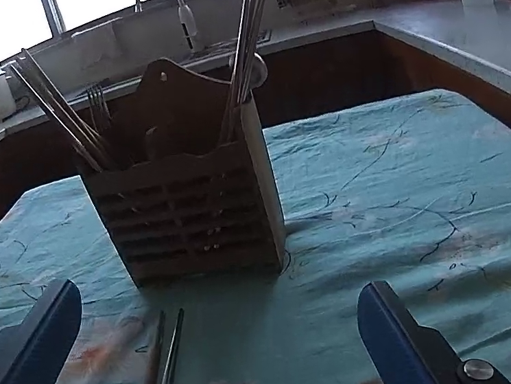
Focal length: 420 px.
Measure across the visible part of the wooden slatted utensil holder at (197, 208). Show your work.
Actual size ≈ 18.6 cm
Edges: (169, 61), (189, 274)
Apparent size = √((189 − 169)² + (274 − 61)²) = 214 px
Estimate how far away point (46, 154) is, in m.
1.544
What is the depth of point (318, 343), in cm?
25.4
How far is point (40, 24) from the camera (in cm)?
208.4
